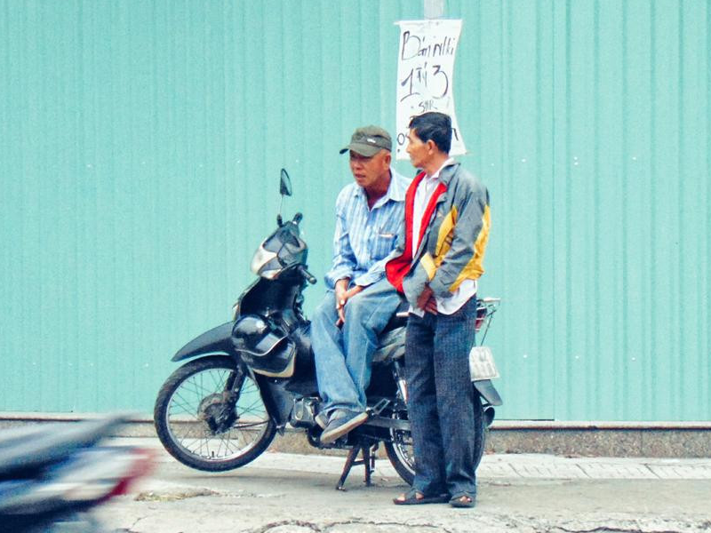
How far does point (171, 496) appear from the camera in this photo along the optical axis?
16.4 m

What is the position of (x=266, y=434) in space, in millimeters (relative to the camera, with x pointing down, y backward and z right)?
(924, -17616, -490)

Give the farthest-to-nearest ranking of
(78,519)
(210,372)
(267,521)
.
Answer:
1. (210,372)
2. (267,521)
3. (78,519)

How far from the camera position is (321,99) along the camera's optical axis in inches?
763

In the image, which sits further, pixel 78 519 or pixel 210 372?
pixel 210 372

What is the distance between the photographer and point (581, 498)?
16.1m

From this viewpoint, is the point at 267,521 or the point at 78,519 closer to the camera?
the point at 78,519

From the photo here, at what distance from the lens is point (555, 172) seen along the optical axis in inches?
747

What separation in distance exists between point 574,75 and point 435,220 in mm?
3516

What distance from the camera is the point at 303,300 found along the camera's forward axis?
17856 millimetres

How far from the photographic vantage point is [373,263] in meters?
17.0

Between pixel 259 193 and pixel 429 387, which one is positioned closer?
pixel 429 387

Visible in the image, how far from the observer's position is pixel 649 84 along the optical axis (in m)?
18.9

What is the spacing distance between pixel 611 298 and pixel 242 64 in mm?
2684

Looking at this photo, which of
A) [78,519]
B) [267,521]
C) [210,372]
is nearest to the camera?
[78,519]

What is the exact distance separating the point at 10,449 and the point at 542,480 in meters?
11.3

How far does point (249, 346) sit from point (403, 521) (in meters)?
2.37

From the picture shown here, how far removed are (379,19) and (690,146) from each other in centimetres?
200

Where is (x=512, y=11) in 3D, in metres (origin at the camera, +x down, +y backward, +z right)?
(-1.50, -18.96, 0.92)

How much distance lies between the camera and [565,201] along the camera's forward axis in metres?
19.0

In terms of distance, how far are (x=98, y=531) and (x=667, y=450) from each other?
12878 mm

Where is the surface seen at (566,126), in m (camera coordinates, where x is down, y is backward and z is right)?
(-0.82, -18.95, 1.24)

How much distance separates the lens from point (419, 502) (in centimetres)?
1592
